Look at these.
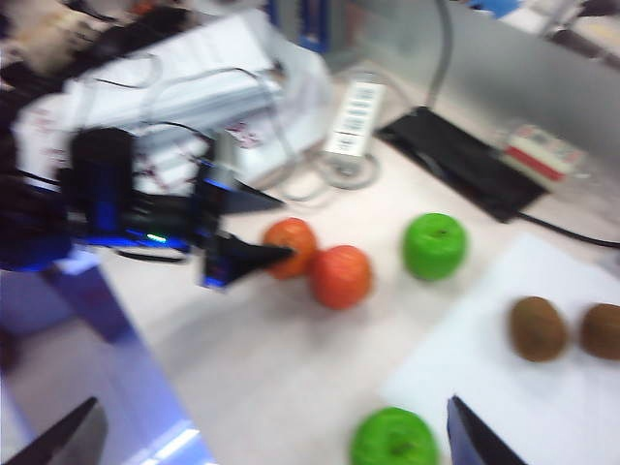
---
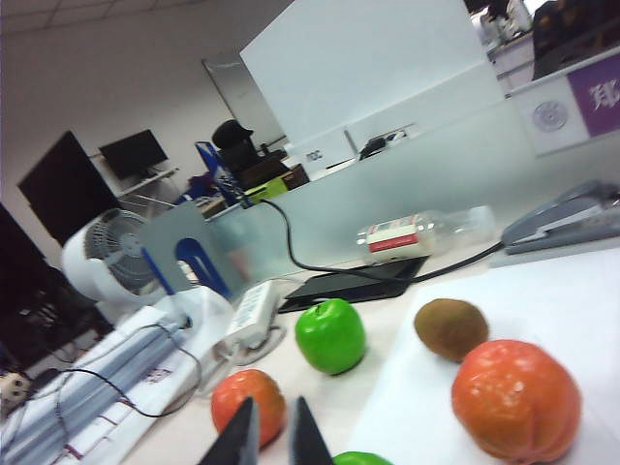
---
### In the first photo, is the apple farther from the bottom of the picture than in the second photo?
yes

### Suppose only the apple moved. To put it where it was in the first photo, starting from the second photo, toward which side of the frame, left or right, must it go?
right

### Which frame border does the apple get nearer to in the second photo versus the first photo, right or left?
left

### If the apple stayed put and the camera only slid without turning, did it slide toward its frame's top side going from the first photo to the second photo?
yes

